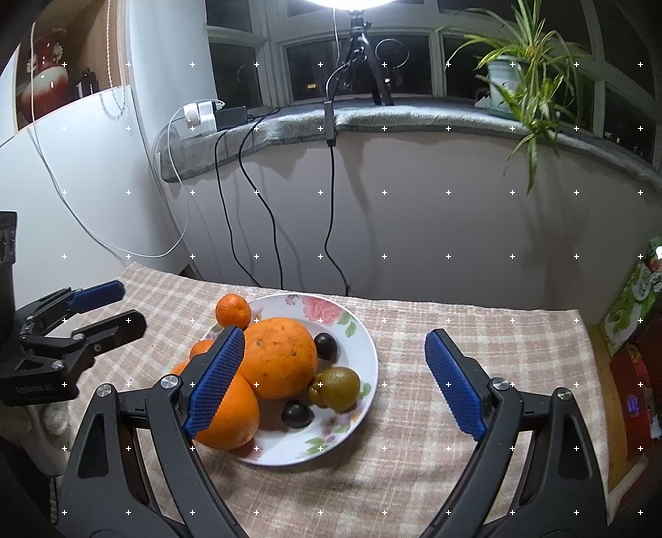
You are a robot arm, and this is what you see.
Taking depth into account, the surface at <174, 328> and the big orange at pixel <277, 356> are 20.2 cm apart.
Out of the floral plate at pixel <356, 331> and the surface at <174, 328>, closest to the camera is the floral plate at pixel <356, 331>.
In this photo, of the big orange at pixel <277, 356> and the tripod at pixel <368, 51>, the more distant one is the tripod.
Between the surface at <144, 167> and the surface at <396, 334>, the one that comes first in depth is the surface at <396, 334>.
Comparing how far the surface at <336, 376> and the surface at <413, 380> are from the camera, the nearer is the surface at <336, 376>.
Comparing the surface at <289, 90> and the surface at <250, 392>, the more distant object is the surface at <289, 90>.
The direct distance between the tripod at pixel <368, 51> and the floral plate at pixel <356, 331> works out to 42.6 cm.
